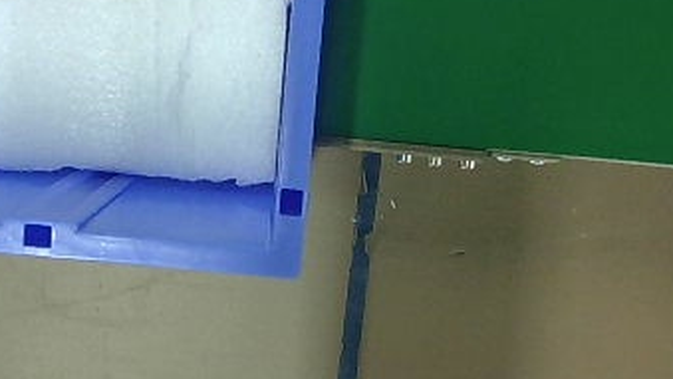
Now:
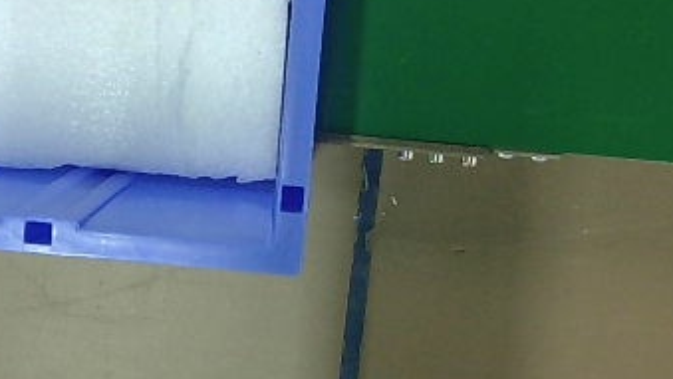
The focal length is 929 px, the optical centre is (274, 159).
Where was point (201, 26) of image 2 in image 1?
[200, 29]
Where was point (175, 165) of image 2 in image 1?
[174, 168]
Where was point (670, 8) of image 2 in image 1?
[668, 12]
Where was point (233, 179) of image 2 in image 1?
[232, 182]
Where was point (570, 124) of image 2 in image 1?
[569, 127]
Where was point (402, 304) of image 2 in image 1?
[400, 307]
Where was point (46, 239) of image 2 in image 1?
[45, 241]
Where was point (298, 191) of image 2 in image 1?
[297, 194]
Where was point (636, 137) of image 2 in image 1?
[634, 141]
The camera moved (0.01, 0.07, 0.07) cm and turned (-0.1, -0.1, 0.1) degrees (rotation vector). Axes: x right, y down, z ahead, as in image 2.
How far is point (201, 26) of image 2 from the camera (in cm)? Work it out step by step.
Same point in image 1: (200, 29)
Lens distortion: small
Without the rotation = (200, 29) rotated by (0.1, 0.1, -0.1) degrees = (201, 27)
Parallax in y = 27 - 26 = 1 px, too small to triangulate
Depth ~ 45.0 cm
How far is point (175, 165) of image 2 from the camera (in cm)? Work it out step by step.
Same point in image 1: (174, 168)
Lens distortion: small
Without the rotation = (174, 168) rotated by (0.1, 0.1, -0.1) degrees = (176, 167)
Parallax in y = 167 - 165 = 2 px, too small to triangulate
Depth ~ 45.9 cm
